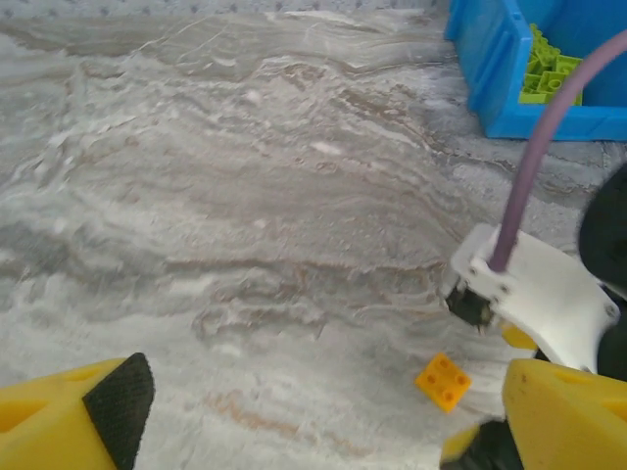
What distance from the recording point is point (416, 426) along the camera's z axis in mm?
280

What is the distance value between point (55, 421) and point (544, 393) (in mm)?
90

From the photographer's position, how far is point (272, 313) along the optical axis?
0.314m

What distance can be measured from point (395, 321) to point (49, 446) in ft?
0.921

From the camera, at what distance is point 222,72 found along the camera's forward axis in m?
0.455

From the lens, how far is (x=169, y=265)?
329 millimetres

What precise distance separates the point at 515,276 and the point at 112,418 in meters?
0.165

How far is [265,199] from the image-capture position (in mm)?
370

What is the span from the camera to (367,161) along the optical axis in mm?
402

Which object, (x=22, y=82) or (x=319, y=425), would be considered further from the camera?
(x=22, y=82)

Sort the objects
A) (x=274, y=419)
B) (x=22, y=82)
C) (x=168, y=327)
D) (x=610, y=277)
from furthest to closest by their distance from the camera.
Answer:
1. (x=22, y=82)
2. (x=168, y=327)
3. (x=274, y=419)
4. (x=610, y=277)

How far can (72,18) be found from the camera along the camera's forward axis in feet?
1.600

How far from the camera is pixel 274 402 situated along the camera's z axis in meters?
0.281

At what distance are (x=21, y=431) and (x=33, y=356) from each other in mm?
288

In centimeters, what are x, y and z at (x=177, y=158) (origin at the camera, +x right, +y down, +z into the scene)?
(-14.2, -7.8, 38.7)

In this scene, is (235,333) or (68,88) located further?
(68,88)

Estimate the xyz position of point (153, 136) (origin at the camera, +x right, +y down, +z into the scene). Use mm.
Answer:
(-172, -103, 399)
